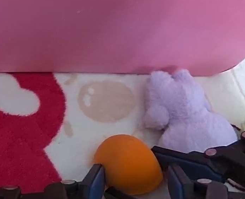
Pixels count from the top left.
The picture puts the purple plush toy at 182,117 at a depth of 193mm.
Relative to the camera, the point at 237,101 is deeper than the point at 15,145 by 109mm.
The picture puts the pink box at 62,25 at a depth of 152mm.
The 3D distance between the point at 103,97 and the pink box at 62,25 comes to 74mm.
